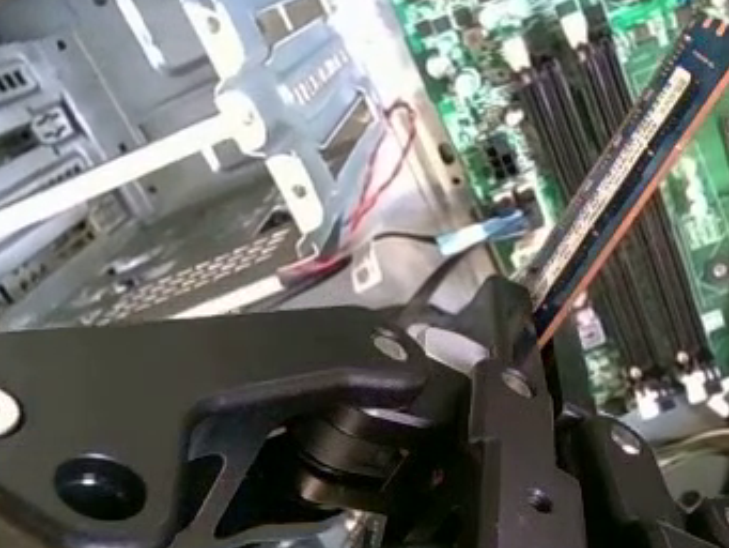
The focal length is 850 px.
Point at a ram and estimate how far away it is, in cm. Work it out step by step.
Pixel: (633, 157)
Opposite edges: (535, 304), (728, 24)
Span in the image = √((728 - 535)² + (304 - 24)²) = 340 px
Physical span ≈ 5.4 cm
Depth = focal length · physical span / span in the image = 850 · 5.4 / 340 = 13.5 cm
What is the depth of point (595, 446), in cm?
12.1
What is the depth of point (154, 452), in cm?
7.4
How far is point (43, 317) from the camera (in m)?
0.265
